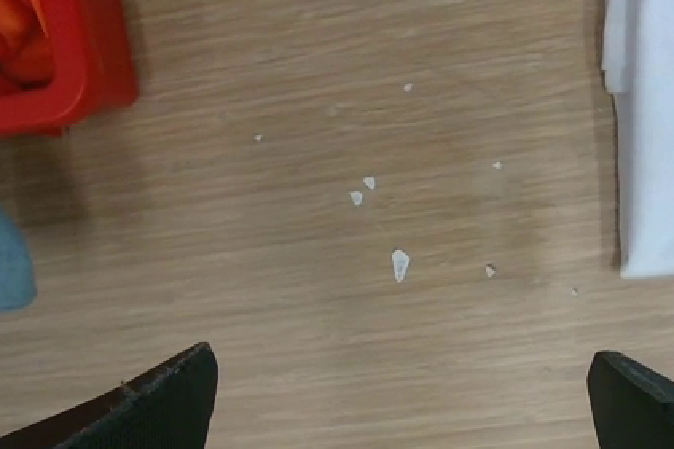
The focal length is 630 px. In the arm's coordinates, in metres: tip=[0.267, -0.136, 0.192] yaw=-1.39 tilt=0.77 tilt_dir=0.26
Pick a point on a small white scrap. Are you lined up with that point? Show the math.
Small white scrap: pixel (400, 260)
Where the gripper would land, going straight down: (436, 282)
Gap right in the picture ≈ -0.019 m
Gap up in the picture ≈ 0.012 m
Picture right, in the arm's axes = (cos(yaw), sin(yaw)) = (cos(-1.39), sin(-1.39)) = (0.180, -0.984)
Picture up, in the arm's axes = (-sin(yaw), cos(yaw)) = (0.984, 0.180)
Move = gap right × picture right + gap up × picture up = -0.019 × (0.180, -0.984) + 0.012 × (0.984, 0.180) = (0.008, 0.021) m
Goal = tip + move = (0.267, -0.136) + (0.008, 0.021) = (0.275, -0.115) m
Distance to move = √(0.008² + 0.021²) = 0.022 m
Lined up (within 0.02 m)? 0.022 ≥ 0.02, so no
